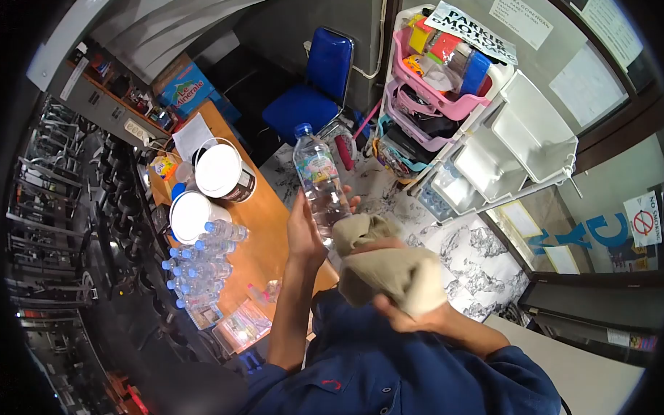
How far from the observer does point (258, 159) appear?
5.869 feet

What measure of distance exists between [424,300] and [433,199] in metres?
1.374

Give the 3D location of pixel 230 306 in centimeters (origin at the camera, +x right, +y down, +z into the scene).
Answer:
(-44.0, 42.4, 82.4)

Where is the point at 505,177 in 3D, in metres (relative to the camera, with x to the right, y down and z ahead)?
(0.871, -0.156, 0.869)

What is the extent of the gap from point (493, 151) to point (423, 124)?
0.677 m

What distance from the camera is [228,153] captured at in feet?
2.351

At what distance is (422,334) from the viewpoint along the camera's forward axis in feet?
1.107

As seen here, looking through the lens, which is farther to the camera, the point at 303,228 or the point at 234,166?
the point at 234,166

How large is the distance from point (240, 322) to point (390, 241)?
0.849m

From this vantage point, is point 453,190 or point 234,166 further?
point 453,190

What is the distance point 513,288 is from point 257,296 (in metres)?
2.161

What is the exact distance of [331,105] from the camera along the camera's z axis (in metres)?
1.387

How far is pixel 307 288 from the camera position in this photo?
39.4cm

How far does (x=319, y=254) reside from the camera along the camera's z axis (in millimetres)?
399

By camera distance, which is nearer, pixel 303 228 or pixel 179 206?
pixel 303 228

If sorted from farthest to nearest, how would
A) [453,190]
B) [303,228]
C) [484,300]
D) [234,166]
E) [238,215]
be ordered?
[484,300] → [453,190] → [238,215] → [234,166] → [303,228]

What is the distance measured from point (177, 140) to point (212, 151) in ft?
1.996

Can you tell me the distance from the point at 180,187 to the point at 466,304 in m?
2.085

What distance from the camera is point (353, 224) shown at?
0.289m

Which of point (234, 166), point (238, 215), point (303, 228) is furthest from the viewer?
point (238, 215)

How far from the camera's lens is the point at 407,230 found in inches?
63.63

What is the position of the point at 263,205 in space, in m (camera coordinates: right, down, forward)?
(-0.281, -0.007, 0.886)

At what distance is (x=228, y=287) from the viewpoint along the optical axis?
2.815ft
